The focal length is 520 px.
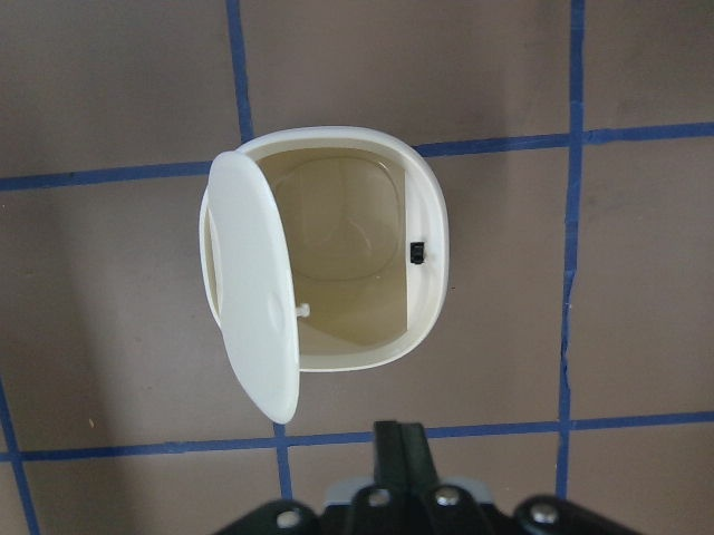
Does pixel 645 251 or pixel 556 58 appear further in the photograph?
pixel 645 251

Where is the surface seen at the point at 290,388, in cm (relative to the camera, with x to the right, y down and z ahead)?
(-2.8, 4.8, 19.8)

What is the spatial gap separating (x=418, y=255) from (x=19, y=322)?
0.352m

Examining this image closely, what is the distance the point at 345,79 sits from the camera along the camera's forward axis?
0.374 metres

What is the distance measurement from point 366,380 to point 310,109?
0.222 m

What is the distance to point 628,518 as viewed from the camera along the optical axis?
46.2cm

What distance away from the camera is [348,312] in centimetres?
37.3

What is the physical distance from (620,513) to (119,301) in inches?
18.59

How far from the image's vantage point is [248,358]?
242 mm

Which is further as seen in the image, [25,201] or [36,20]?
[25,201]

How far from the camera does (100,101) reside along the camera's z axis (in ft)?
1.242

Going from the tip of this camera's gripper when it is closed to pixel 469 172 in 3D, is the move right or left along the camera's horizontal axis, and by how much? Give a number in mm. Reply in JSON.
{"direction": "right", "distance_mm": 69}

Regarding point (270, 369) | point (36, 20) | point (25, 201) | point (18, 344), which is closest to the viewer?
point (270, 369)

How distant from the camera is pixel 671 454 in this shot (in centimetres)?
44.5

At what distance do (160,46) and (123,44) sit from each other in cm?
2.7

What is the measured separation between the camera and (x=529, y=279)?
0.409 metres

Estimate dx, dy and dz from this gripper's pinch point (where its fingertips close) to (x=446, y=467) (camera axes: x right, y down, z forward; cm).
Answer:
(6.2, 11.8, 29.2)

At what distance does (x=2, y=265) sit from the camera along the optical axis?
1.351ft

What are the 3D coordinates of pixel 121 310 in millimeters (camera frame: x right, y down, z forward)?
(-198, 38, 420)

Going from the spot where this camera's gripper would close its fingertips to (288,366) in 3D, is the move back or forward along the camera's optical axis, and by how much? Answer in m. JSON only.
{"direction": "forward", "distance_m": 0.039}

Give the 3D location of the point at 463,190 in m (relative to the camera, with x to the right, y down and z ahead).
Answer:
(0.076, -0.056, 0.392)

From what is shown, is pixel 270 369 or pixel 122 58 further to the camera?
pixel 122 58

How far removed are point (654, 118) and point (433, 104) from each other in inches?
6.40

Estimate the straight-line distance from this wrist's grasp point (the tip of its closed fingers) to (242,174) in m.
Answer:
0.133

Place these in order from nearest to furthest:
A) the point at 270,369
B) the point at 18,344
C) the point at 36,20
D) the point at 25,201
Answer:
the point at 270,369
the point at 36,20
the point at 25,201
the point at 18,344

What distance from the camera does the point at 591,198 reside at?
39.2 centimetres

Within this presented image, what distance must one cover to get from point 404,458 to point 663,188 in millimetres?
352
